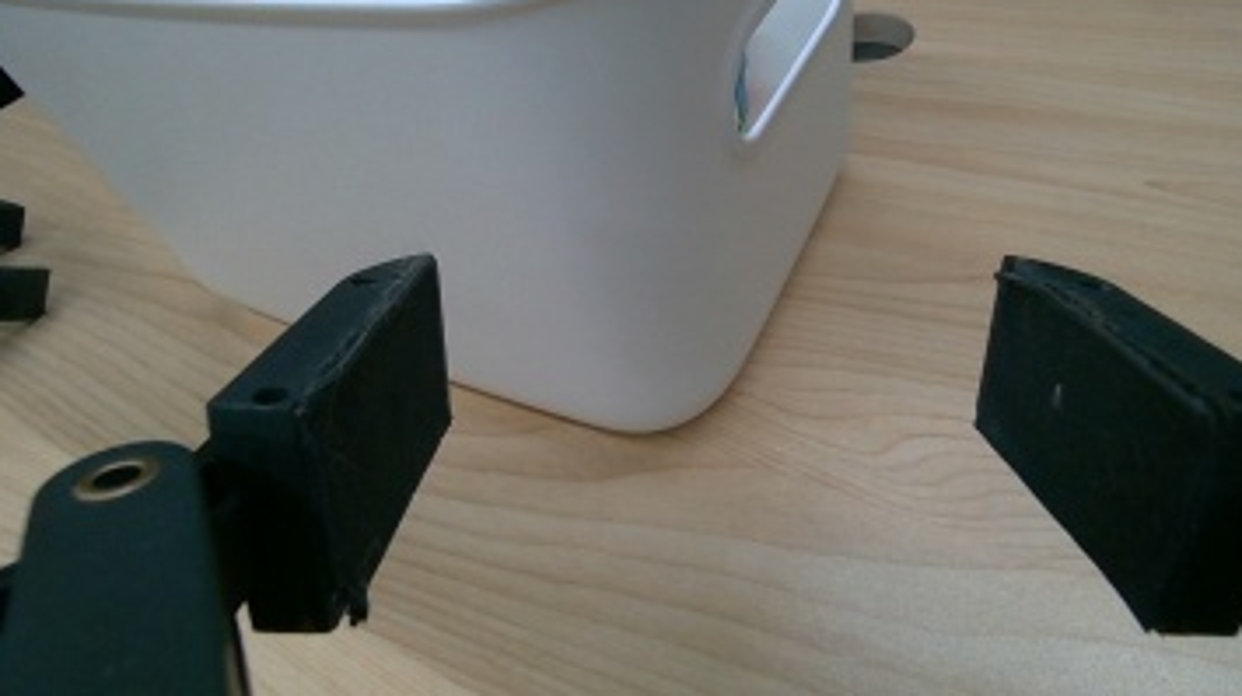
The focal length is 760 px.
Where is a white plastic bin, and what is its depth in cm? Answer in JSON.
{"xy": [456, 99], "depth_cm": 14.4}
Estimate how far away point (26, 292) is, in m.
0.33
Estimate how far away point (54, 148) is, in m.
0.47
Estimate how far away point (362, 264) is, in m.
0.22
